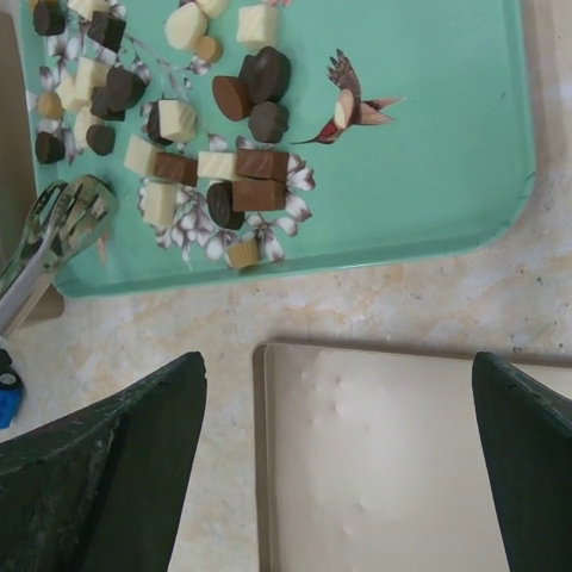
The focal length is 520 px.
Question: Say whether the arm needs to shift left or right to align with the green tray at pixel [421, 179]. Reply in plain English.
Answer: In the photo, the green tray at pixel [421, 179] is found to the right of the gripper.

Question: Say the depth of the green tray at pixel [421, 179]. In mm, please. Roughly is fine. Reply in plain English.
Answer: The green tray at pixel [421, 179] sits 310 millimeters from the camera.

